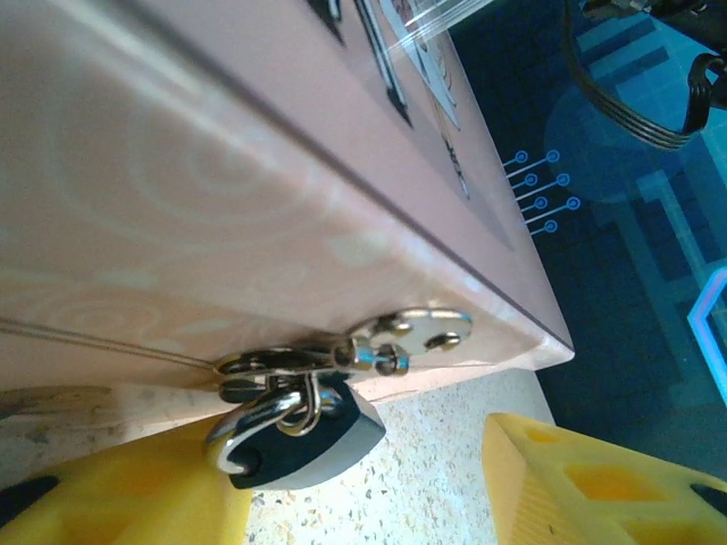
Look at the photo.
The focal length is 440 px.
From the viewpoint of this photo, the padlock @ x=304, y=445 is 7.1 cm away.
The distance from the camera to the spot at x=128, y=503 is 5.8 cm.
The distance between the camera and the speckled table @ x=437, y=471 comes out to 22.4 cm.
